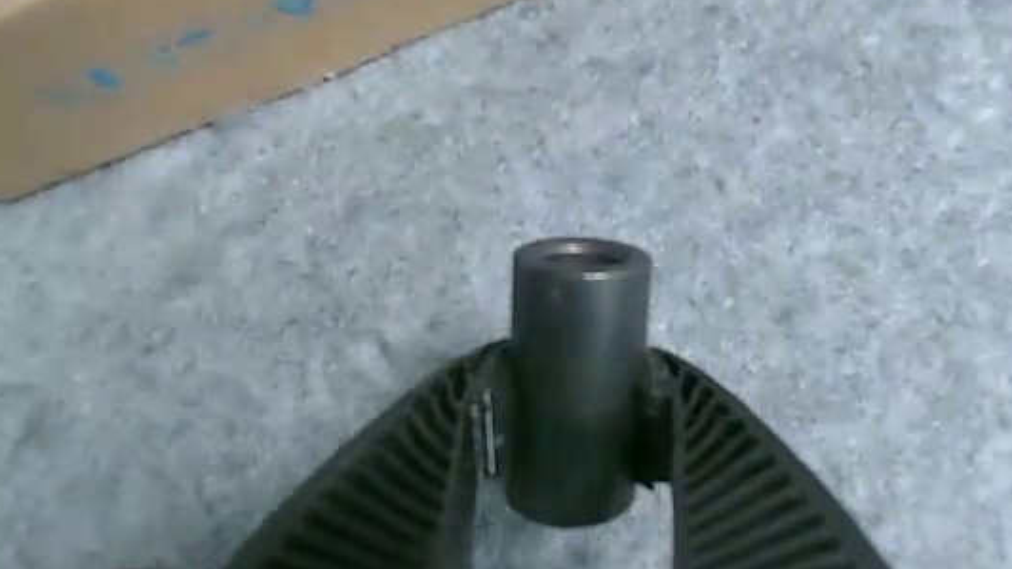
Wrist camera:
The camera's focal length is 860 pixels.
What's the overall length of the dark sleeve? 3.8 cm
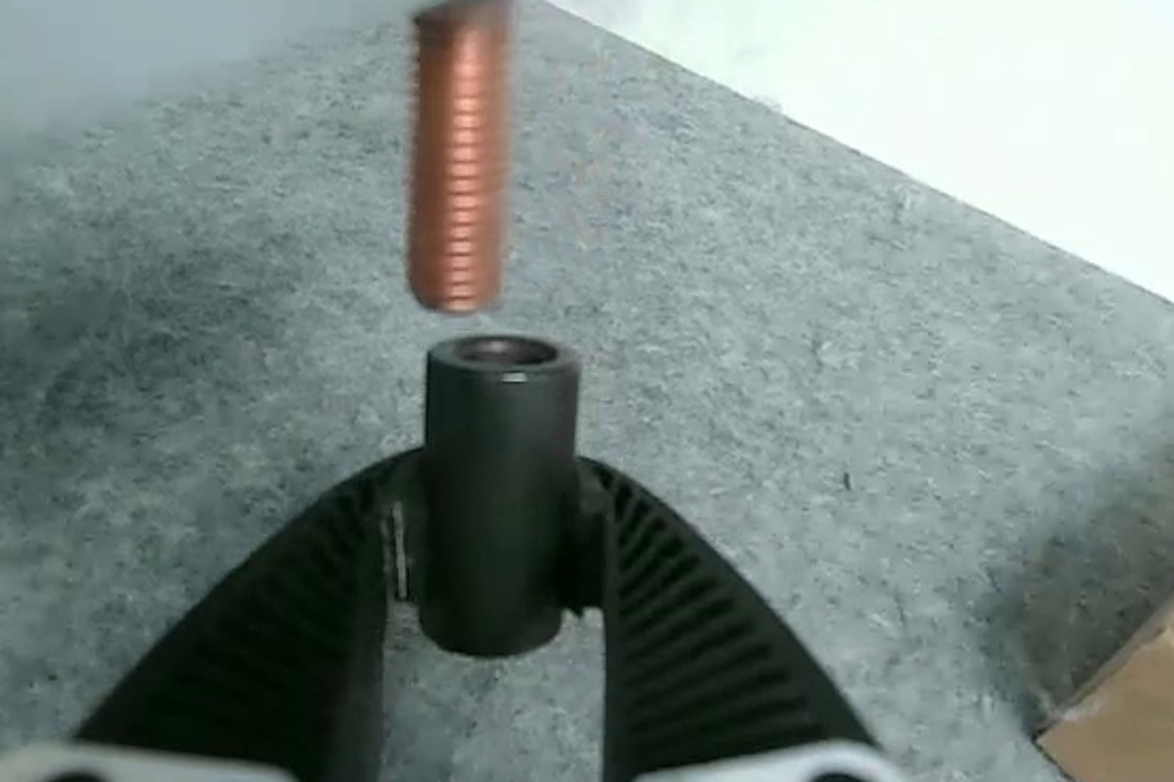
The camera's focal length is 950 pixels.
What's the overall length of the upright black sleeve? 4.2 cm
